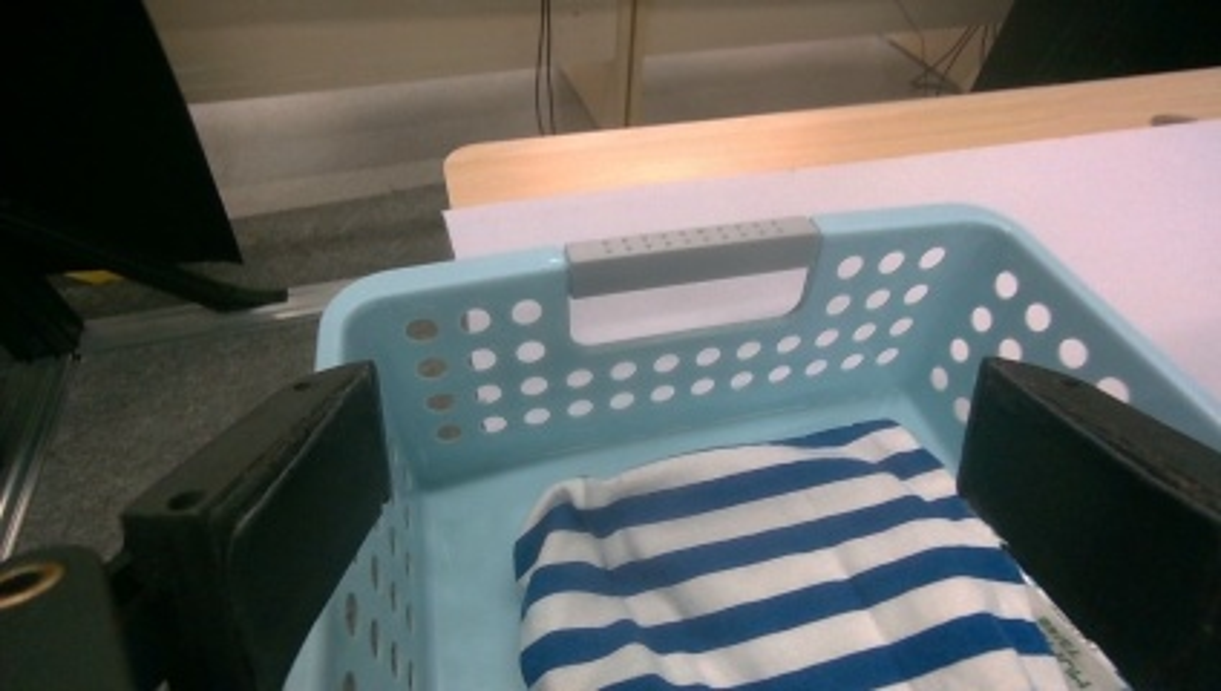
Looking at this image, is the basket located at (528,410) placed to the right or the left of the cloth located at (790,565)?
left
Looking through the camera, how would the grey handle located at (692,254) have to move, left/right, up/down and forward/back, to end up at the cloth located at (790,565)? Report lengths in cm. A rough figure will do.
3 right, 9 down, 1 back
When the cloth located at (790,565) is moved to the basket located at (528,410), is the motion up or down in the image?
up
